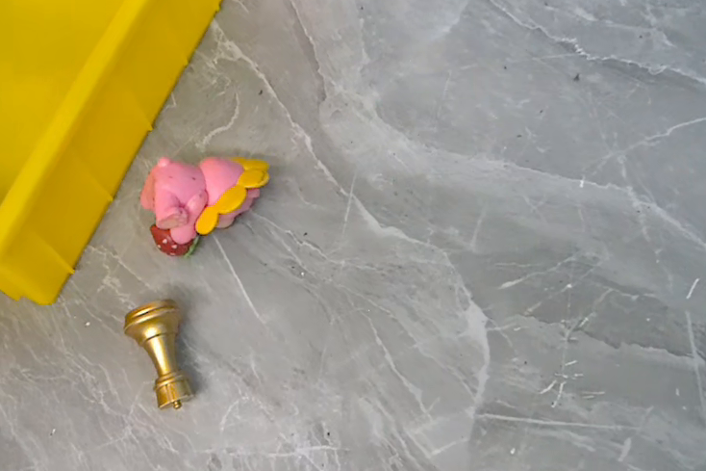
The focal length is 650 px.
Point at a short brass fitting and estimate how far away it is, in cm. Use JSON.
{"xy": [151, 323], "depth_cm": 30.8}
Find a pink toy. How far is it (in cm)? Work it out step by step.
Location: (196, 198)
Endpoints: (204, 160), (204, 234)
Apparent size = 234 − 160 = 74 px
Actual size ≈ 3.6 cm
Distance = focal length × actual size / apparent size = 650 × 3.6 / 74 = 31.6 cm
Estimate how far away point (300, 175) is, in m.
0.362
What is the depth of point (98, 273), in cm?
35.1
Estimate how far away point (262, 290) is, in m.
0.338
